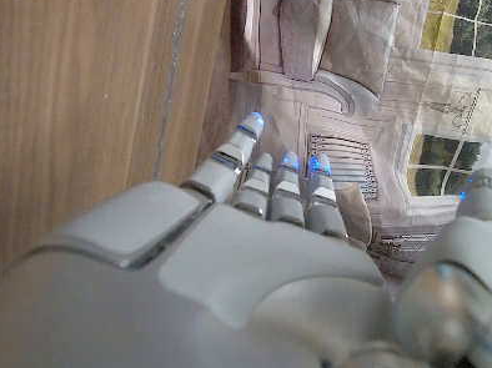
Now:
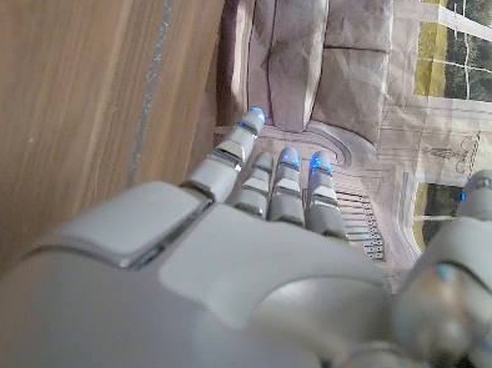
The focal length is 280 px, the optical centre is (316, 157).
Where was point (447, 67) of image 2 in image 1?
[456, 22]
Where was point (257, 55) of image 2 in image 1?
[269, 1]
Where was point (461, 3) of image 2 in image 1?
out of view
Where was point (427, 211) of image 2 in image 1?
[421, 160]
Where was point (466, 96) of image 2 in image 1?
[471, 53]
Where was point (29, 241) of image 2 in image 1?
[106, 167]
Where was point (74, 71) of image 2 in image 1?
[127, 40]
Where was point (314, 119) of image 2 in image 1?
[321, 68]
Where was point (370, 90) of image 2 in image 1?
[377, 42]
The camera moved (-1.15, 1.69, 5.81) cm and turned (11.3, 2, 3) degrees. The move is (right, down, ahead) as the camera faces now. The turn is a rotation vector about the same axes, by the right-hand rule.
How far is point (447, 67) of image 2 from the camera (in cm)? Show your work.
In image 1: (456, 22)
Lens distortion: small, but non-square pixels can throw off triangulation
Depth by eye ~ 61.9 cm
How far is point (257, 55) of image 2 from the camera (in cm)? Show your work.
In image 1: (269, 1)
Lens distortion: small, but non-square pixels can throw off triangulation
Depth by eye ~ 60.0 cm
